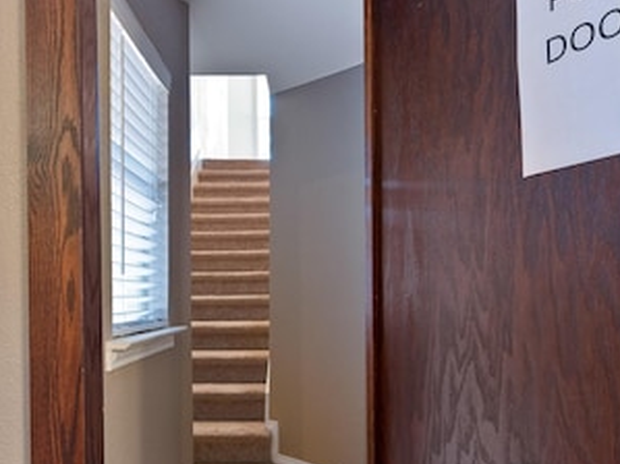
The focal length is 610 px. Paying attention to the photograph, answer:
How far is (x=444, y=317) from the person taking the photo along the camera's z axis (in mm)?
954

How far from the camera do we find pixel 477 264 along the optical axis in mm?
906

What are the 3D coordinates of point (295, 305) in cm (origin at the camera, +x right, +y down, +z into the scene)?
(-8, 42, 334)

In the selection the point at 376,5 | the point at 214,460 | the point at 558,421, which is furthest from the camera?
the point at 214,460

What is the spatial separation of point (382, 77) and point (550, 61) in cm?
36

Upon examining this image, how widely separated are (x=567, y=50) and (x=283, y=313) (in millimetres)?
2716

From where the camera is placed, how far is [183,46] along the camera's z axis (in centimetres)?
248

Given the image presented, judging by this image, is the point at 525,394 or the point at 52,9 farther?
the point at 52,9

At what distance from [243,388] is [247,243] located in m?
1.36

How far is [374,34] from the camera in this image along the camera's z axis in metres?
1.16

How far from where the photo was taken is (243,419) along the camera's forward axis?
3394mm

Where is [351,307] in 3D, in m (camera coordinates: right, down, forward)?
(0.21, 0.39, 3.06)

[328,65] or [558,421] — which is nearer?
[558,421]

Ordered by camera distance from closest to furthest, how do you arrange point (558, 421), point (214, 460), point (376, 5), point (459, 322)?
point (558, 421) → point (459, 322) → point (376, 5) → point (214, 460)

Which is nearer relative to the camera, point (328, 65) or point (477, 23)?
point (477, 23)

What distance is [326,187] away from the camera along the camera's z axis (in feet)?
10.6

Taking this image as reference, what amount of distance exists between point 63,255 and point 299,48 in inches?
83.9

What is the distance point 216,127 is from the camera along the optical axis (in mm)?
6312

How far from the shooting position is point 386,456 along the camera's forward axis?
3.50ft

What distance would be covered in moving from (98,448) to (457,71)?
0.89 metres

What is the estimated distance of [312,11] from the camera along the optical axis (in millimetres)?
2570

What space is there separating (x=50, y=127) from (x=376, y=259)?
61cm

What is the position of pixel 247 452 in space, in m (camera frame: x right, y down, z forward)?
(-0.34, 1.20, 3.20)
